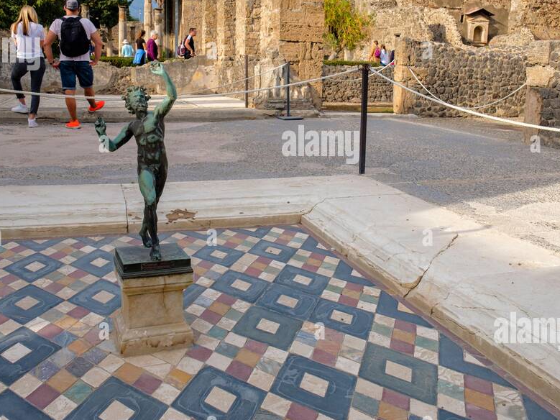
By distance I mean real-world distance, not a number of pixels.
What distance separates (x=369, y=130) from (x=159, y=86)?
8401mm

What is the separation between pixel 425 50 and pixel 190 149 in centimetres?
674

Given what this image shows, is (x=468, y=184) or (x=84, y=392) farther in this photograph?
(x=468, y=184)

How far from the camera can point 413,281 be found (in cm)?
290

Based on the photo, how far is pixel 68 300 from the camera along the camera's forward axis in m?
2.78

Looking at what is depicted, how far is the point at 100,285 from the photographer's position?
2.94 meters

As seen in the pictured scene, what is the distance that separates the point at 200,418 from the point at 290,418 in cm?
29

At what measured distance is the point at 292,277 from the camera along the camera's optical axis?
10.1 feet

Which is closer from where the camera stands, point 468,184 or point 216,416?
point 216,416

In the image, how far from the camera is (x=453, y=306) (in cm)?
262

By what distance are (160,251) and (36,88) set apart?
673 cm

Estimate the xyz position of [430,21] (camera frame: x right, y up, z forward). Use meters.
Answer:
(6.81, 8.51, 25.13)

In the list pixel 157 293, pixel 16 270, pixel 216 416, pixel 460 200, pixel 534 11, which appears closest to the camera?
pixel 216 416

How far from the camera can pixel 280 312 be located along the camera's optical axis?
2.69 meters

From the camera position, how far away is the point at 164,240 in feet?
11.7

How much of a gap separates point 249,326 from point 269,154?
3.99 meters

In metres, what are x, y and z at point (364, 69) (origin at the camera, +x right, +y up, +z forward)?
(0.77, 1.28, 5.14)

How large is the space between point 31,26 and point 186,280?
21.6ft

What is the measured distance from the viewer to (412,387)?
212 cm

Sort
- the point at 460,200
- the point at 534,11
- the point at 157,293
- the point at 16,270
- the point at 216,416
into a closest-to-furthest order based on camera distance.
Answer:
the point at 216,416 → the point at 157,293 → the point at 16,270 → the point at 460,200 → the point at 534,11

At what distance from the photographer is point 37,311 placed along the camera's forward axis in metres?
2.67

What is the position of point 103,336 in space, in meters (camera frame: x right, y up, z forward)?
(-0.73, -0.52, 2.49)
